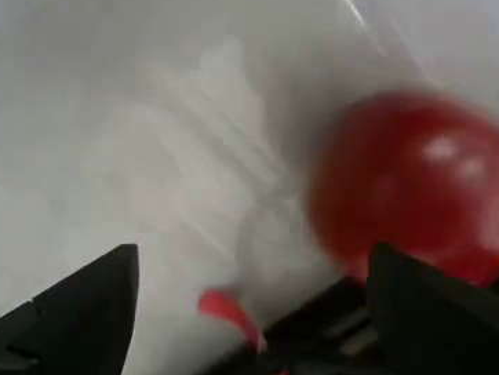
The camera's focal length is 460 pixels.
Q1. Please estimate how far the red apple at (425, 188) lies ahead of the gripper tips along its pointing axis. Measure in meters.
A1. Roughly 0.033 m.

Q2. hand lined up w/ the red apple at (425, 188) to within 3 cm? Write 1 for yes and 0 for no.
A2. 0

